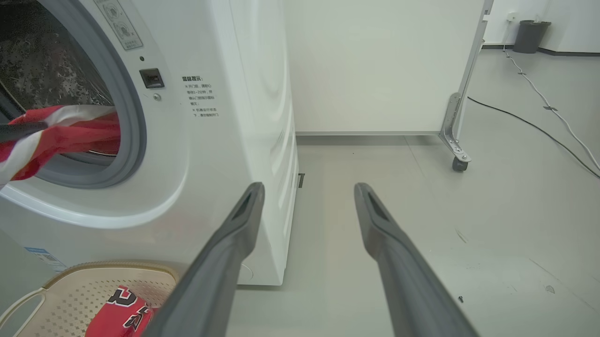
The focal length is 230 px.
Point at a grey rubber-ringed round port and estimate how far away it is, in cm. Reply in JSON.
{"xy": [67, 172], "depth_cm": 37.6}
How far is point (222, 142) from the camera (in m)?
0.287
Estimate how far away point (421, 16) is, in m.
0.679
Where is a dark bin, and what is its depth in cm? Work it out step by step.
Position in the image: (532, 29)
Opposite edges: (517, 33), (541, 39)
Apparent size = sqrt((541 - 517)^2 + (39 - 33)^2) = 25 px
Real size: about 26.4 cm
Distance from the camera = focal length * real size / apparent size = 230 * 26.4 / 25 = 242.9 cm
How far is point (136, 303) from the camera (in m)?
0.416
